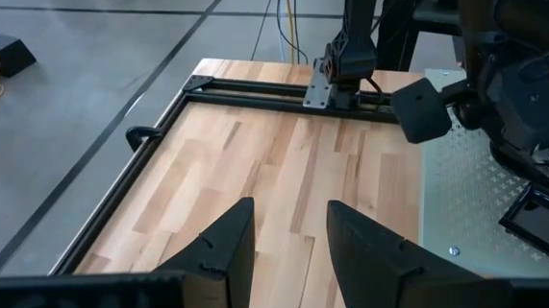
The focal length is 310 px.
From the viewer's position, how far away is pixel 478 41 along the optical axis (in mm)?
235

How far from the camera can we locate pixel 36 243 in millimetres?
1509

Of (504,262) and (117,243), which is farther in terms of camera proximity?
(117,243)

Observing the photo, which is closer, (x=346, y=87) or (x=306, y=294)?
(x=306, y=294)

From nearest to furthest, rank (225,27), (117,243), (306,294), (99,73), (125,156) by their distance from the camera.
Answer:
(306,294)
(117,243)
(125,156)
(99,73)
(225,27)

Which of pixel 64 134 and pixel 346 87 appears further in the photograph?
pixel 64 134

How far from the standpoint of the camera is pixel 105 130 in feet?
6.71

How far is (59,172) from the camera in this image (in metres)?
1.83

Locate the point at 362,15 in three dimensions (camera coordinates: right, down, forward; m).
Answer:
(0.139, -0.218, 0.496)

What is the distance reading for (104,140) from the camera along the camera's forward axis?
197.8 centimetres

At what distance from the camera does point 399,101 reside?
30.7 cm

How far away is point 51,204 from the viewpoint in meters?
1.67

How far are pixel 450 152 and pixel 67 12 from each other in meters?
4.27

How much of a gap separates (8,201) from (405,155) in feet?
6.93

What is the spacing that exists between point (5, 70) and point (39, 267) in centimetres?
213.9

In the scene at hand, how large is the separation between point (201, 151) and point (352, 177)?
0.992 feet

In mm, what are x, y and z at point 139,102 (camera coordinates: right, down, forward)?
(-975, -376, 2223)

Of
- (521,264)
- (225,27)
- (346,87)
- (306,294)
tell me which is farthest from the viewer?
(225,27)

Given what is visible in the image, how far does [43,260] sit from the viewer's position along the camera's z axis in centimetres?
144.1

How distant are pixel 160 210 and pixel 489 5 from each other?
1.718 feet

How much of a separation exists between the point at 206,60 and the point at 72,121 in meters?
1.80

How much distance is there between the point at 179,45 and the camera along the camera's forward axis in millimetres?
2724

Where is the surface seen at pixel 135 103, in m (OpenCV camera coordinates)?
(-1.009, -0.368, 2.219)
